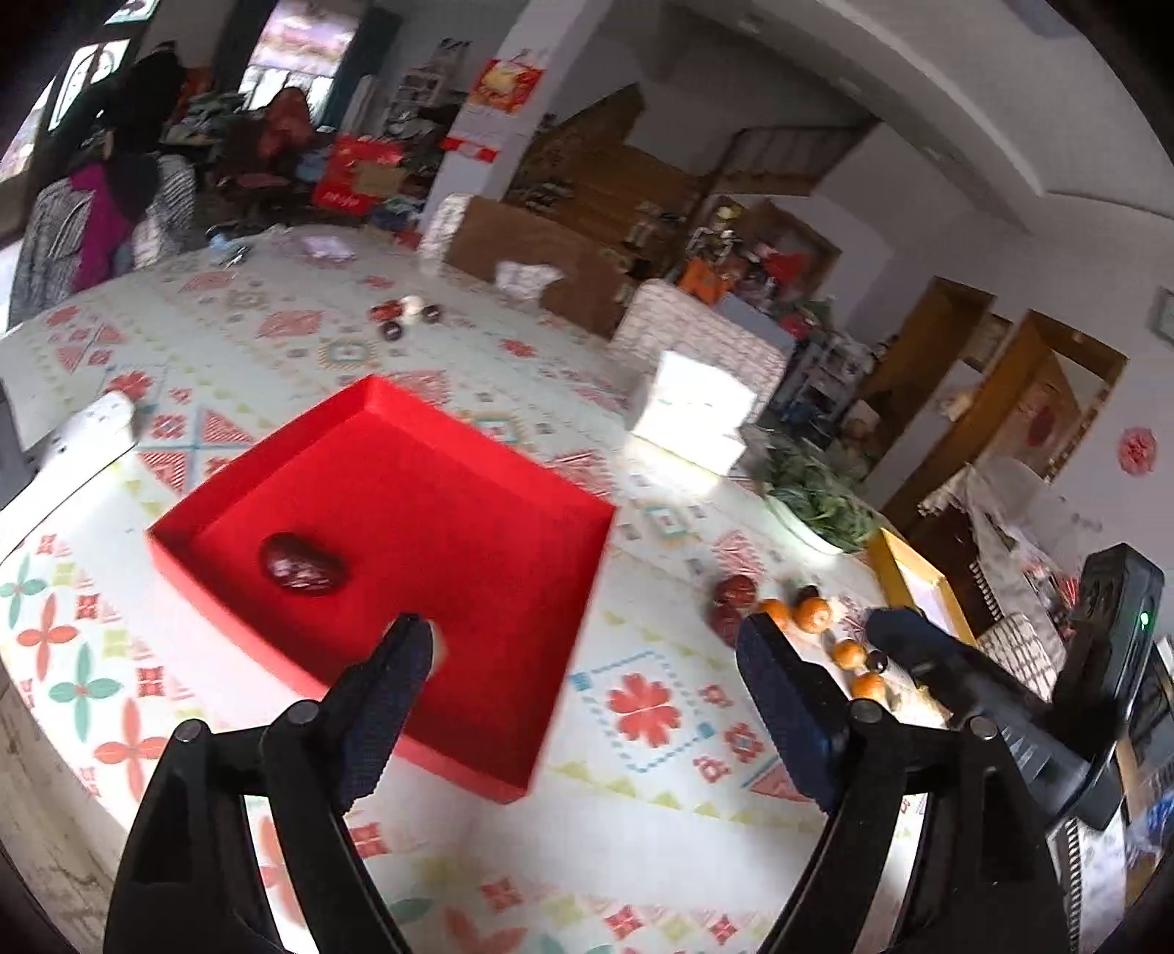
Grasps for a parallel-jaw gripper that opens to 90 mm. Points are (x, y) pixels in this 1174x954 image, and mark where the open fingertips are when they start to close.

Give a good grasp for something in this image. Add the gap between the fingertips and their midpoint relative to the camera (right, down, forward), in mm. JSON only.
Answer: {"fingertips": [[277, 629], [329, 533]], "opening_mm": 74, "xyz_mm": [-157, 46, 214]}

